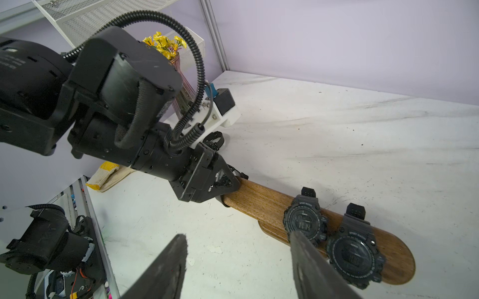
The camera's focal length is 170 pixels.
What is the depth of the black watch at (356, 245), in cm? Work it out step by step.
Real size ≈ 5.2 cm
Opposite edges: (329, 257), (375, 238)
Size in pixels = √((375 - 329)² + (257 - 238)²) = 50 px
Depth = focal length · real size / size in pixels = 170 · 5.2 / 50 = 17.7 cm
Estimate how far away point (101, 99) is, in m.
0.142
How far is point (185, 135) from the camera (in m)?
0.182
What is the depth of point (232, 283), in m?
0.276
